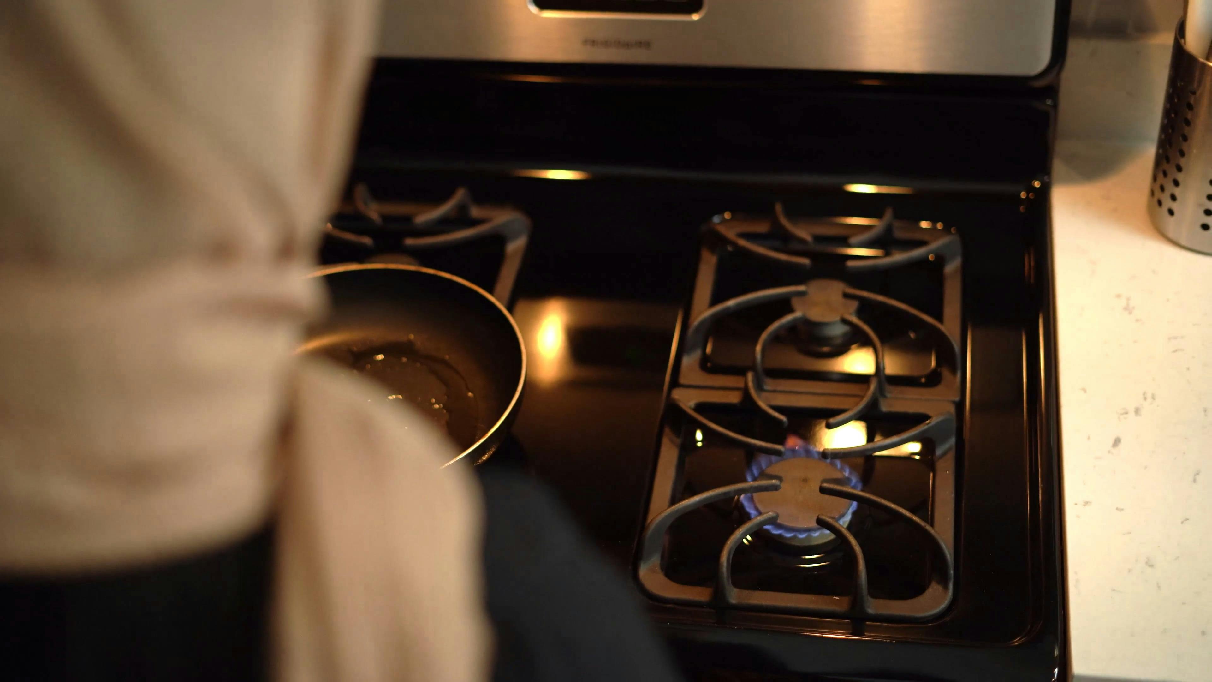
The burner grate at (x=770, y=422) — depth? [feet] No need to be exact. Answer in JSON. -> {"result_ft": 4}
